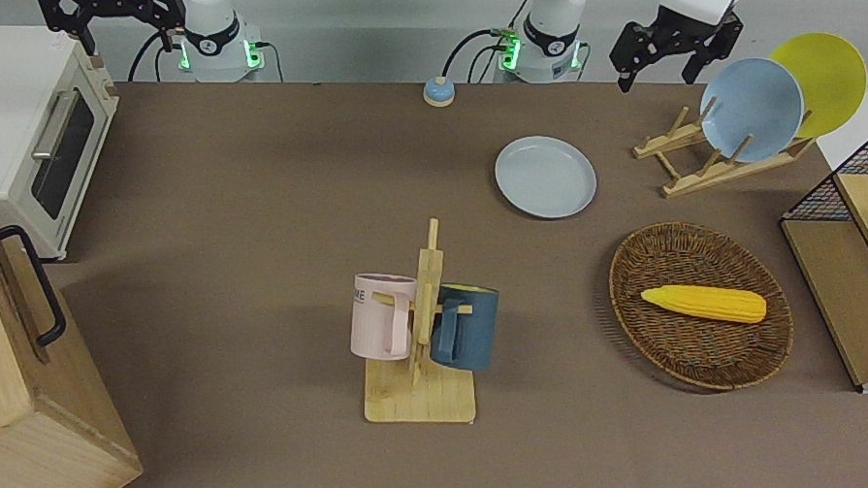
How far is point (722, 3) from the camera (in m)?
0.600
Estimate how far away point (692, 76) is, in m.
0.789
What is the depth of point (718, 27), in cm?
68.1
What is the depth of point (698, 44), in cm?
72.4
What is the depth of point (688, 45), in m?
0.733
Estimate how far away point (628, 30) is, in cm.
71.8
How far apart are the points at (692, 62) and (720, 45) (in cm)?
3.7
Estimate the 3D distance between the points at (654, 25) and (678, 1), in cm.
10.9
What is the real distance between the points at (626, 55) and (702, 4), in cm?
13.2
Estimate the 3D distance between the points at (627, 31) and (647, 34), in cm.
2.2
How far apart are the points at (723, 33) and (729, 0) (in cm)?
14.7
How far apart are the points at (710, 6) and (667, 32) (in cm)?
10.9
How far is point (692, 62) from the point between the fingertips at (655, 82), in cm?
5.1
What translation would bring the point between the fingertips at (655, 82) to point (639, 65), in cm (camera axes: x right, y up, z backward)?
-4.4, 1.2, 5.5
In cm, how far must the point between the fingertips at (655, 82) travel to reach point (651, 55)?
7.9
